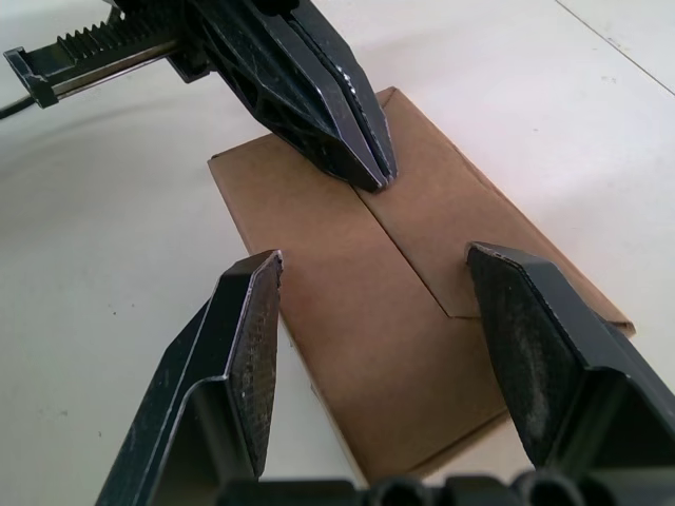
1. Is it the spot at pixel [354, 423] or the spot at pixel [323, 195] that's farther from the camera?
spot at pixel [323, 195]
2. Let me know the depth of the spot at pixel [118, 17]. [mm] Digits only.
121
3. need distance the spot at pixel [118, 17] to the spot at pixel [398, 357]
[mm] Digits only.
125
4. Which object has the greater depth, the spot at pixel [473, 366] or the spot at pixel [553, 307]?
spot at pixel [473, 366]
